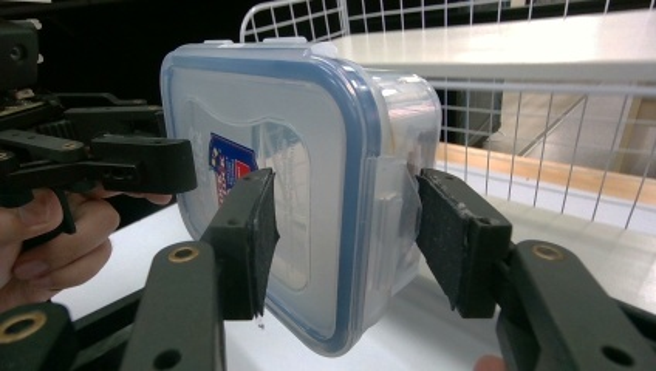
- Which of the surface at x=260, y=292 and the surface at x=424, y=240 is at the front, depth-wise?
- the surface at x=260, y=292
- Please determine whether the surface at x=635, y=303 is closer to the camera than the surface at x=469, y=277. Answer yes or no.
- no
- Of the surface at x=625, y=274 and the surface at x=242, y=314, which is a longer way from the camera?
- the surface at x=625, y=274
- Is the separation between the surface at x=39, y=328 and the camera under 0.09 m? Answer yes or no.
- yes
